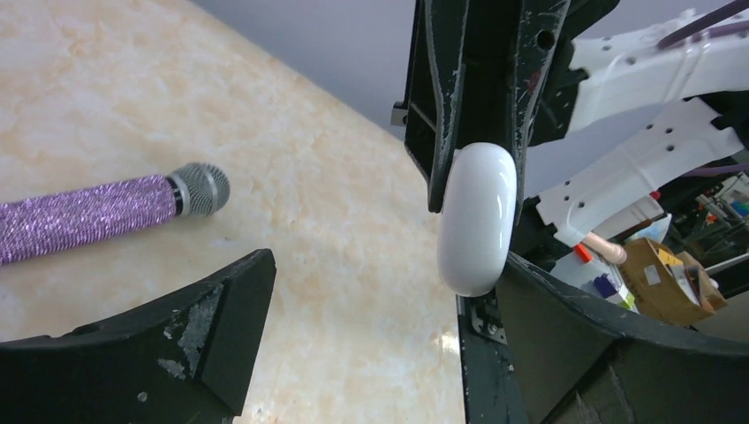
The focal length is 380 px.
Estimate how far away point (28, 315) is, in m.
0.25
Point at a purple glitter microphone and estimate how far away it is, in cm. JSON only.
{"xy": [53, 223], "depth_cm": 25.3}
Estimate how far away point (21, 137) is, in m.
0.31
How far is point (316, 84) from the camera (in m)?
0.71
